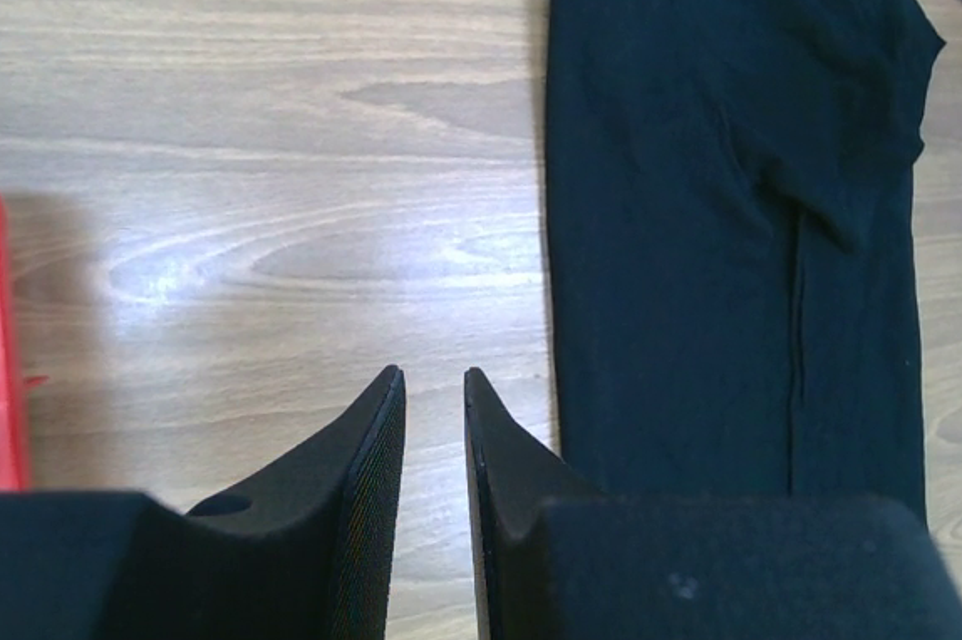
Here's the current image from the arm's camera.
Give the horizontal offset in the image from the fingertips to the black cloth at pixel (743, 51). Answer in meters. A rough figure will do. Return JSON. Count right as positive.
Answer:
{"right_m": 0.17}
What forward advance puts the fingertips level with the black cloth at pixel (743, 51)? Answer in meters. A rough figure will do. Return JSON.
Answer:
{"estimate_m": 0.26}
